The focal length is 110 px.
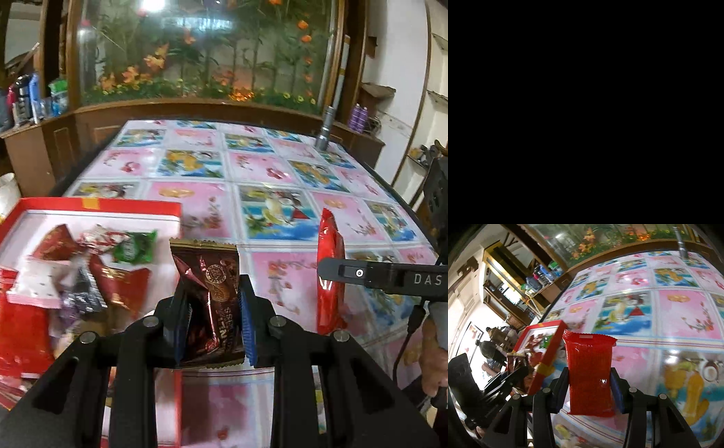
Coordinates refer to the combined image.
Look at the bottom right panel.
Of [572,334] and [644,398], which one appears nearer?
[644,398]

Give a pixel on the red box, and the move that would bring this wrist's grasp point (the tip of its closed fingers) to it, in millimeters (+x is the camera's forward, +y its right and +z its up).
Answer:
(546, 360), offset (105, -101, -5)

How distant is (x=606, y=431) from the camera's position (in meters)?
0.104

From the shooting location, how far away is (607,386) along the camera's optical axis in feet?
0.351

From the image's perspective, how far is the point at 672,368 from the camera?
0.347 ft

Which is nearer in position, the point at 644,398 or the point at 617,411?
the point at 644,398

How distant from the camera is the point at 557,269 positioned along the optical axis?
3.935ft

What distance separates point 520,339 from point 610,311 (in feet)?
1.283

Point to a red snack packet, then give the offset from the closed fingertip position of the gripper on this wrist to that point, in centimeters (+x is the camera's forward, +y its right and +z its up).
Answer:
(589, 372), offset (-2.2, 0.0, 0.6)

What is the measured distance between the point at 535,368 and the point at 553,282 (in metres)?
1.490

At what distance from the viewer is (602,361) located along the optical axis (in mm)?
109

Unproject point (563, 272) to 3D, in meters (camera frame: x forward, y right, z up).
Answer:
(1.244, -0.358, 1.006)

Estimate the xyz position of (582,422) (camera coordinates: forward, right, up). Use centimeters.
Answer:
(12.9, -1.0, -12.2)

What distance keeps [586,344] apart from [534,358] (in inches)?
7.82

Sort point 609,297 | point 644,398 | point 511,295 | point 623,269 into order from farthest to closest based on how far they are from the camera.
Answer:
1. point 511,295
2. point 623,269
3. point 609,297
4. point 644,398

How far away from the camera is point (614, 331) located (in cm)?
19.5

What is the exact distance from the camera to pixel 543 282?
1469mm

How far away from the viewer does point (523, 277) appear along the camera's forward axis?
1553mm

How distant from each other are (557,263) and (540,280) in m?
0.509
